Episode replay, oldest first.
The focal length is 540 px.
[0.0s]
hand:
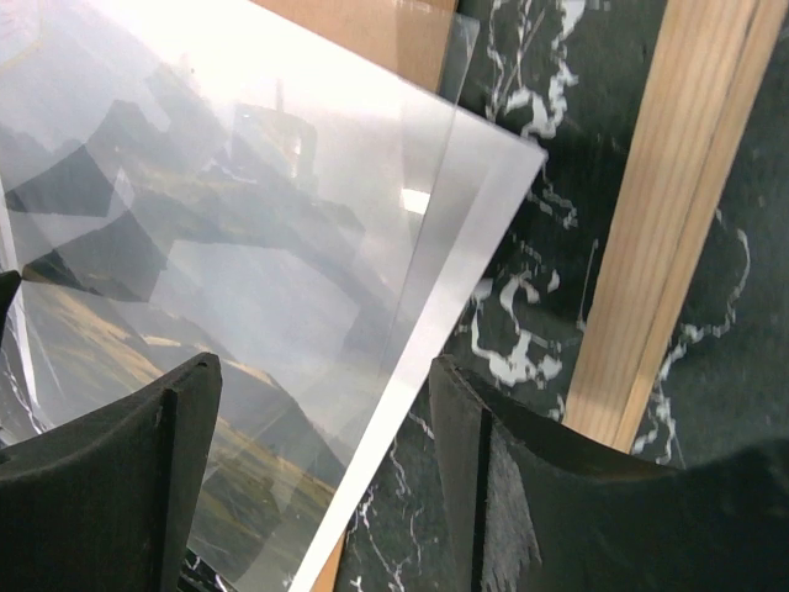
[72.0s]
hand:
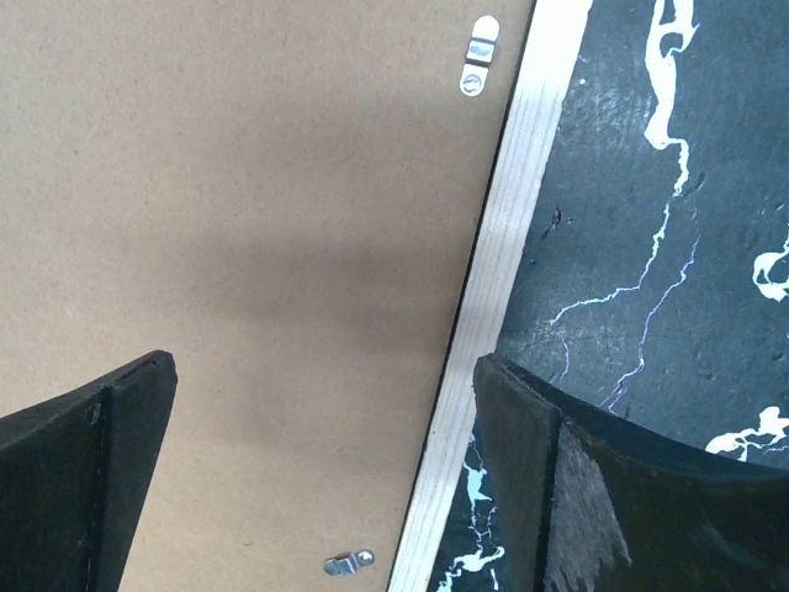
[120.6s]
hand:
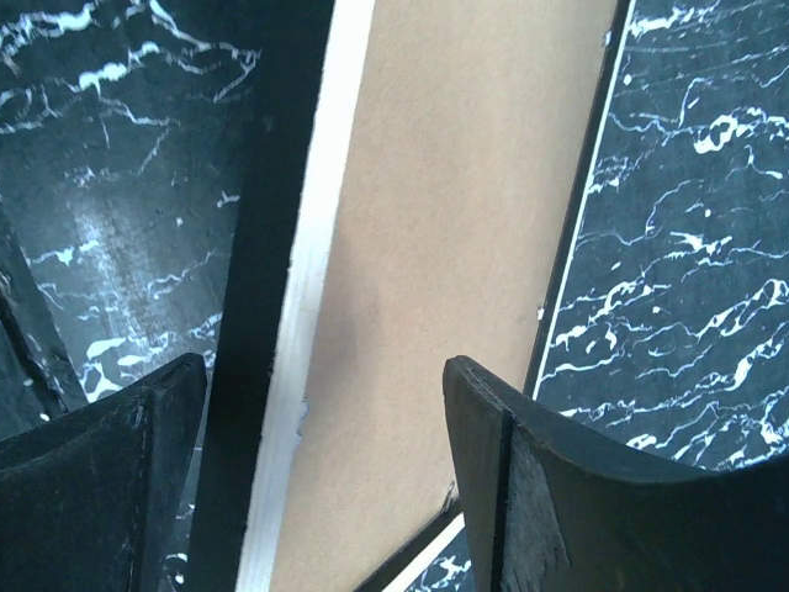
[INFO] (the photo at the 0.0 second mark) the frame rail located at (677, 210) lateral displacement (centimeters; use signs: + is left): -8.3
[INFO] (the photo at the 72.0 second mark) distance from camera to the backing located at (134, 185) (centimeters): 20.8
